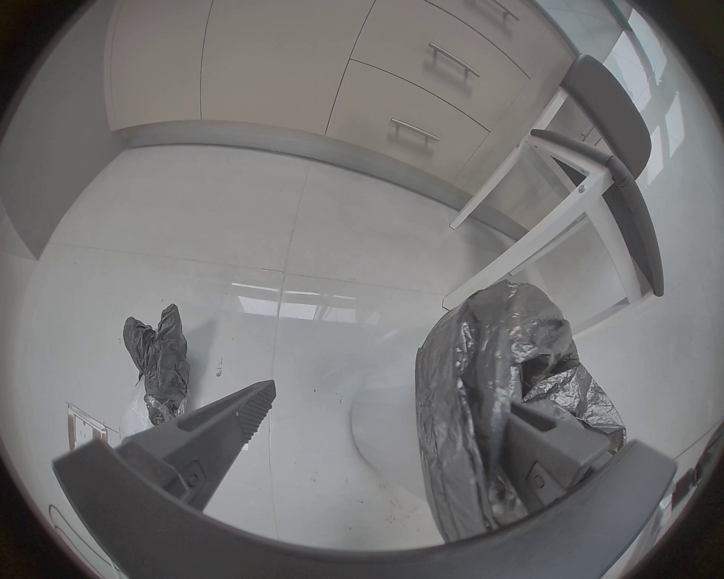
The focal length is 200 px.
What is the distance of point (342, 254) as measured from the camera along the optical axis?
419 mm

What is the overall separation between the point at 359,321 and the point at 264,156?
586 millimetres

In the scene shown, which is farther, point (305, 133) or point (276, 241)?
point (305, 133)

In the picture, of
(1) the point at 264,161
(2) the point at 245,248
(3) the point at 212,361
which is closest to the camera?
(3) the point at 212,361

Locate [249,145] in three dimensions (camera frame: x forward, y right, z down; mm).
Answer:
(489, -365, -471)

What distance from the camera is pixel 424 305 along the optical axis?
1.422 ft

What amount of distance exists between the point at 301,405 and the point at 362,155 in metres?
0.676

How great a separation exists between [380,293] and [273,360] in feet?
0.787

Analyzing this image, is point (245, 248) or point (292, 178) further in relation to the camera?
point (292, 178)

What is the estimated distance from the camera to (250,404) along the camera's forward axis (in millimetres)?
69

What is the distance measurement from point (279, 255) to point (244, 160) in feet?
1.279

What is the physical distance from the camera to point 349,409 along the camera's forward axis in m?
0.275

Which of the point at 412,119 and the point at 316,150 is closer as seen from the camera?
the point at 412,119

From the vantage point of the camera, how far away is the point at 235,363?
0.814 ft

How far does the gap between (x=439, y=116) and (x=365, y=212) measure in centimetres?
35.8

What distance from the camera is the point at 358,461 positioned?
0.778 feet

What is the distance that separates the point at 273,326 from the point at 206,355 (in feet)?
0.377

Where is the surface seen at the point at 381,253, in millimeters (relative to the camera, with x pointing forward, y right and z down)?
(462, 49, -87)

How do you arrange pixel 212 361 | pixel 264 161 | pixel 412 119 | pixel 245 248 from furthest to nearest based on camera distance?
1. pixel 264 161
2. pixel 412 119
3. pixel 245 248
4. pixel 212 361

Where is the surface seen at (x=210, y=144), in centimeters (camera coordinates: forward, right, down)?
(45.2, -50.3, -48.7)

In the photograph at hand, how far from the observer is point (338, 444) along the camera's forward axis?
24.3cm

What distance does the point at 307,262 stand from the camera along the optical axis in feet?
1.239

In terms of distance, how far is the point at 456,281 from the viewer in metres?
0.522
